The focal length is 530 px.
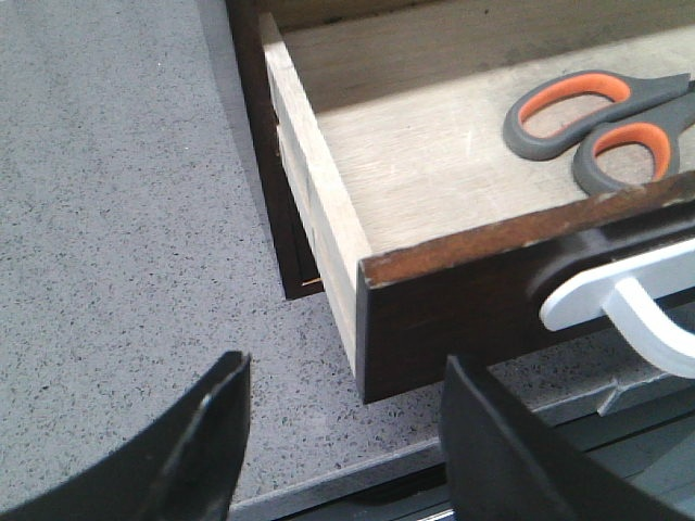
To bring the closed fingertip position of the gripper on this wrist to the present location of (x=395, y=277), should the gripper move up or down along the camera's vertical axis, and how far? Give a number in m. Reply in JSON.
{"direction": "up", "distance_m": 0.023}

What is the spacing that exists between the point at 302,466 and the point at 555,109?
0.231 meters

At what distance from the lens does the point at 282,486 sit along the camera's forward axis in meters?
0.280

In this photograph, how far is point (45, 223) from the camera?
1.312 ft

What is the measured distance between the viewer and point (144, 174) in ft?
1.416

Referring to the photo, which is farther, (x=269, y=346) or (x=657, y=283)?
(x=269, y=346)

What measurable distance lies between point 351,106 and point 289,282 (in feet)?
0.382

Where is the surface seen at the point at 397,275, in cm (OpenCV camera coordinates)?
(1.2, 0.9, 13.3)

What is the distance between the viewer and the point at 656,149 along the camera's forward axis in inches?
10.07

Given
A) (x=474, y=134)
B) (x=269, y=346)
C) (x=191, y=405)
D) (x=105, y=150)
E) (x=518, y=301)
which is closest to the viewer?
(x=191, y=405)

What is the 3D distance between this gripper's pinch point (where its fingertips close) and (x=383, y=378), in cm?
6.1

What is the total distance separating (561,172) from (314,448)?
0.192m

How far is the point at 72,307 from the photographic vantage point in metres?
0.352

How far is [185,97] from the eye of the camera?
496mm

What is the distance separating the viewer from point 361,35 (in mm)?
313

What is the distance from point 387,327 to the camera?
149 millimetres

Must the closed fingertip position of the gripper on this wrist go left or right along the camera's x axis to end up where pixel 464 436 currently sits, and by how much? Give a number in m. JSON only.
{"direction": "right", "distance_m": 0.022}

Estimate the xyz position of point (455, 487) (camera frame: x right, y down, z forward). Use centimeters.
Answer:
(2.1, 4.8, 10.4)

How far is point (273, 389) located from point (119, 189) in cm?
21.4

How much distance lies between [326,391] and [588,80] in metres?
0.222

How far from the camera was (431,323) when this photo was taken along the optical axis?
155mm

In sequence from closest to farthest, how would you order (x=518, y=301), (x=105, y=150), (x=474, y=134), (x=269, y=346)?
(x=518, y=301), (x=474, y=134), (x=269, y=346), (x=105, y=150)

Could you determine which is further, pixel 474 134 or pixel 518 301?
pixel 474 134

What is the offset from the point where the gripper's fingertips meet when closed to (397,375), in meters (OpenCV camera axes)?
(0.017, 0.011, 0.059)

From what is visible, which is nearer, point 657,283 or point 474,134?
point 657,283

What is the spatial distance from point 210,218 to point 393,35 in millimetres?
186

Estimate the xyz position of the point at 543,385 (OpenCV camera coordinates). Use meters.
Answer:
(0.112, 0.085, 0.310)
